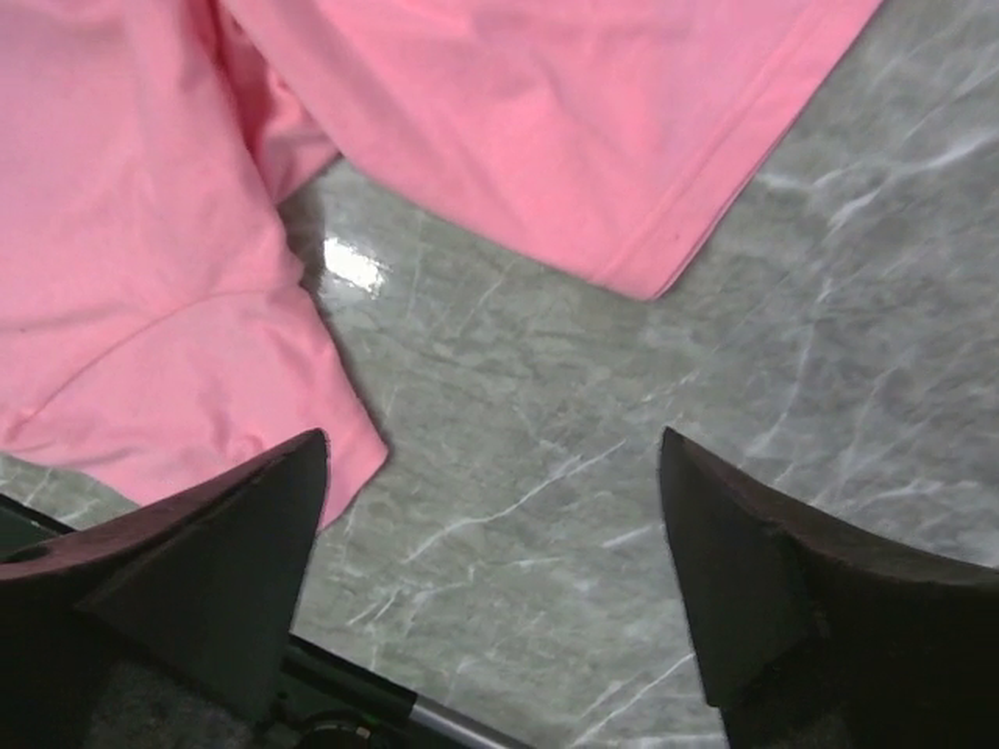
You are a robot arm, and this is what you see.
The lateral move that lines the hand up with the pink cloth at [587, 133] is 3.4 cm to the right.
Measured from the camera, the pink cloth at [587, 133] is 24.5 cm away.
